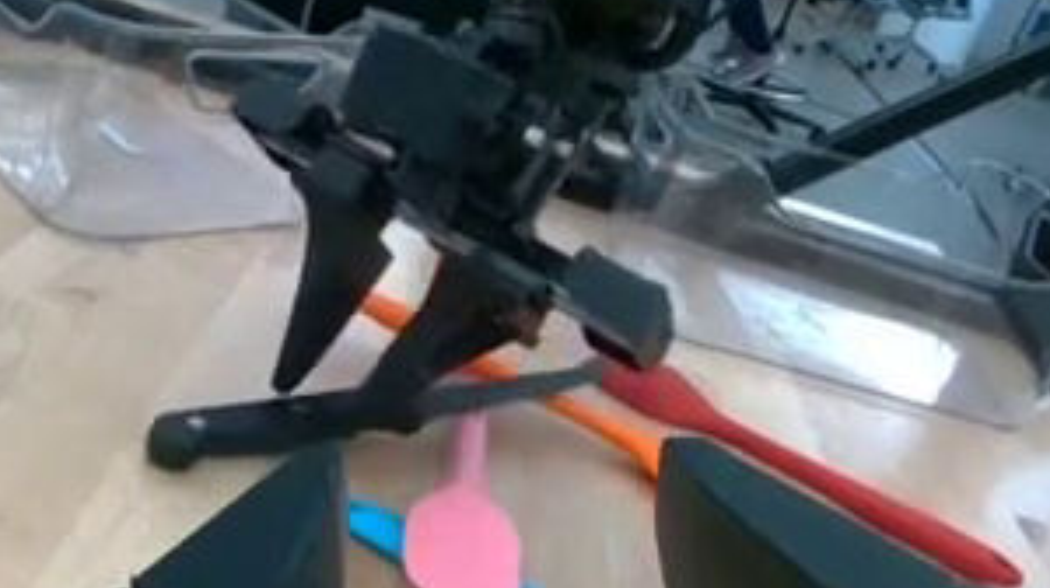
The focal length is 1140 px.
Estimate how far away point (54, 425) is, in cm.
38.6
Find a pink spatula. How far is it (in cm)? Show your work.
Position in the image: (460, 547)
Edges: (407, 519), (509, 519)
Size in the image = 509 − 407 = 102 px
True size ≈ 3.5 cm
Distance from the camera = focal length × true size / size in the image = 1140 × 3.5 / 102 = 39.1 cm
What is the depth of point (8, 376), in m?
0.404
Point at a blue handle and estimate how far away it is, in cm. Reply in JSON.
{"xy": [372, 526], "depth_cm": 37.0}
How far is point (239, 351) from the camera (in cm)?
46.2
